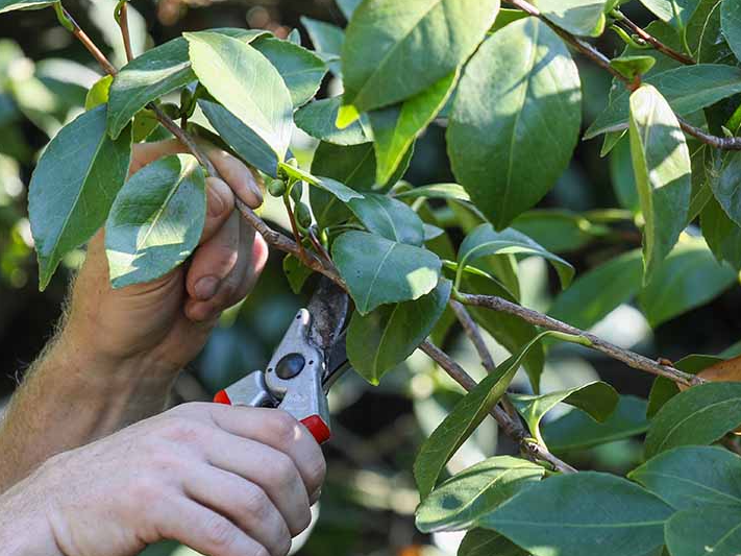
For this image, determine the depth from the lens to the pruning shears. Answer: 115.7 cm
